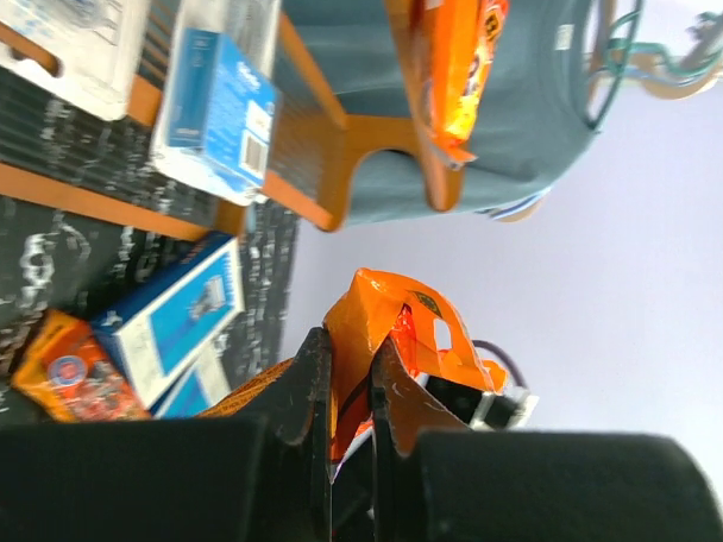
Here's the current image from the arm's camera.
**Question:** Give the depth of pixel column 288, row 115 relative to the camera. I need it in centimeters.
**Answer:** 41.6 cm.

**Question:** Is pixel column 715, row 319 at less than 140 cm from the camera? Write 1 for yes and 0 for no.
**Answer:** 1

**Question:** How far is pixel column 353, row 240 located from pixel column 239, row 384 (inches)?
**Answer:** 14.3 in.

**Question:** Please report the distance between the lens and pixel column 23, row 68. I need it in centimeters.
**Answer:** 16.8 cm.

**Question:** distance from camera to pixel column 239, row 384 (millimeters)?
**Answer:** 753 mm.

